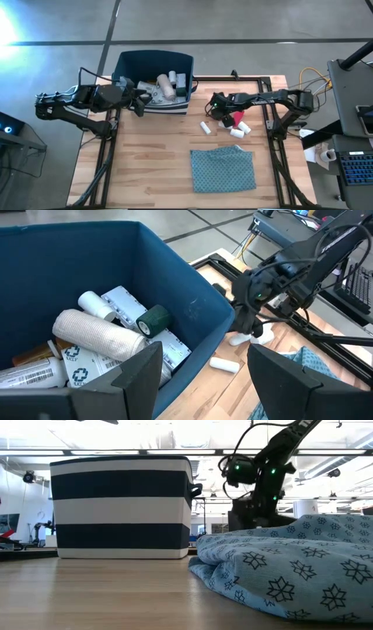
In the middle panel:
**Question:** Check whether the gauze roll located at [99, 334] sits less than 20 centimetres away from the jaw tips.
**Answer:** no

